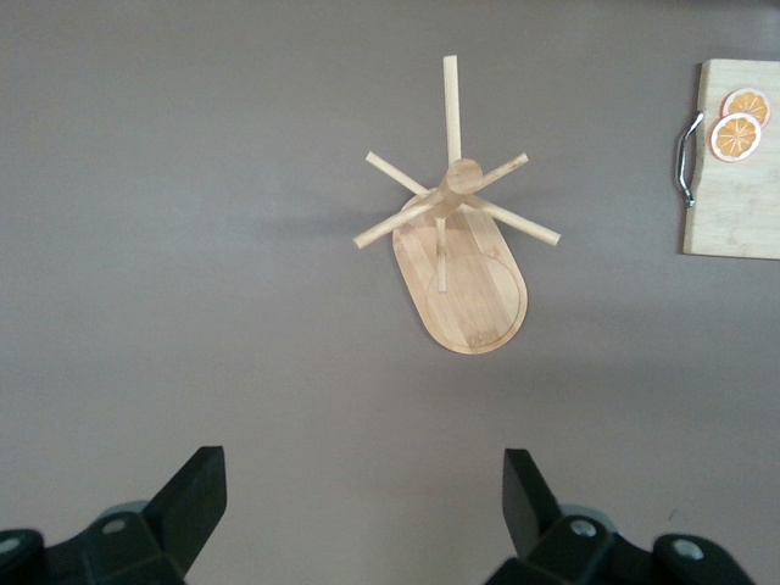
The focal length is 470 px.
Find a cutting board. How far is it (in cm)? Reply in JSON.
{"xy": [733, 219], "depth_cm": 58.6}
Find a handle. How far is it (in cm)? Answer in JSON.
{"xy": [689, 198], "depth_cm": 59.1}
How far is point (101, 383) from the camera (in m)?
0.619
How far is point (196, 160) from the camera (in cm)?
59.8
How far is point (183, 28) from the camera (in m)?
0.586
